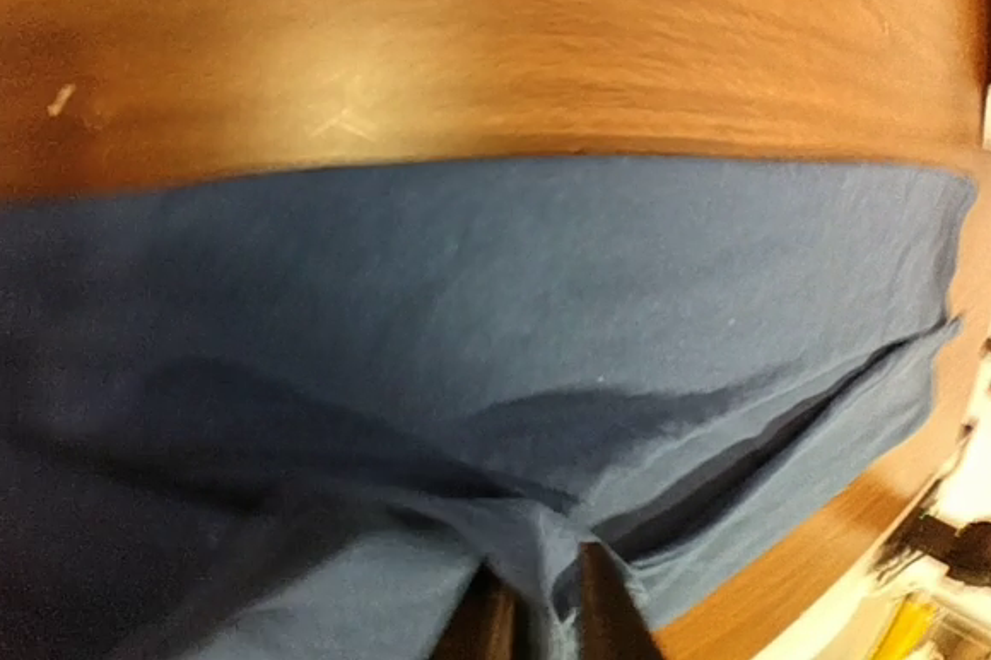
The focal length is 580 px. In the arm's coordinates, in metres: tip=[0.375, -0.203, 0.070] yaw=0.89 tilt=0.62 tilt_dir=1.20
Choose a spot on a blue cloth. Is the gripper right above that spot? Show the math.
Blue cloth: pixel (494, 356)
Going straight down, the gripper lands at: (414, 427)
Error right in the image ≈ 0.025 m
Error up in the image ≈ 0.014 m
Image right, in the arm's axes = (cos(yaw), sin(yaw)) = (cos(0.89), sin(0.89)) = (0.629, 0.777)
Image up, in the arm's axes = (-sin(yaw), cos(yaw)) = (-0.777, 0.629)
Move = error right * image right + error up * image up = 0.025 * (0.629, 0.777) + 0.014 * (-0.777, 0.629) = (0.005, 0.028) m
Goal = tip + move = (0.375, -0.203) + (0.005, 0.028) = (0.380, -0.175) m
Distance to move = sqrt(0.005^2 + 0.028^2) = 0.028 m
Lined up (within 0.02 m)? 0.028 >= 0.02, so no
